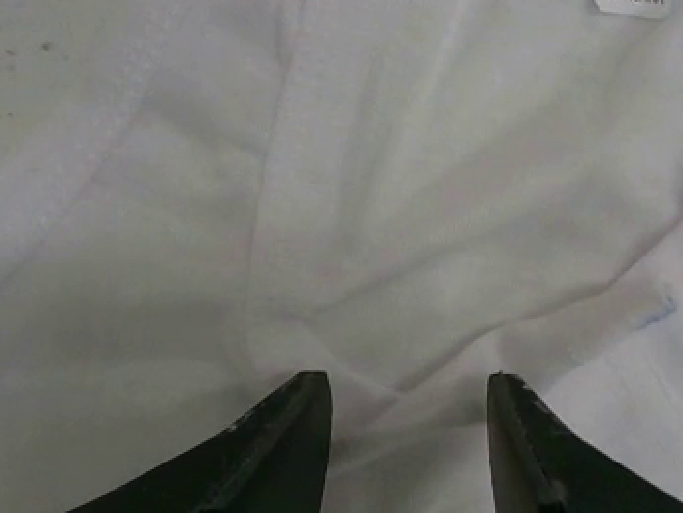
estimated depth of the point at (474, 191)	16.5 cm
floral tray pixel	Not in view
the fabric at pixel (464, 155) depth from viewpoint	16.5 cm
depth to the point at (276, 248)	16.3 cm
